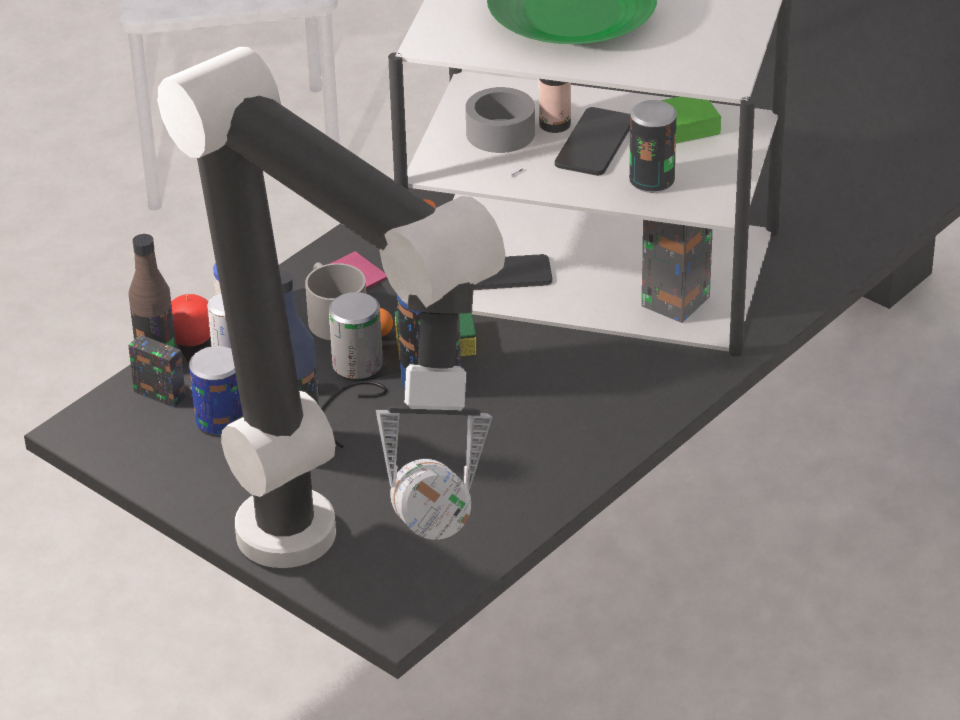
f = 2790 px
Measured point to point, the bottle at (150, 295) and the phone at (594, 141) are 2.3 feet apart.
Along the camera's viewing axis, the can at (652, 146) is 13.0 feet out.
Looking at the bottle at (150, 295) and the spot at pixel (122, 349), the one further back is the spot at pixel (122, 349).
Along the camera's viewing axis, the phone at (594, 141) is 13.5 feet out.
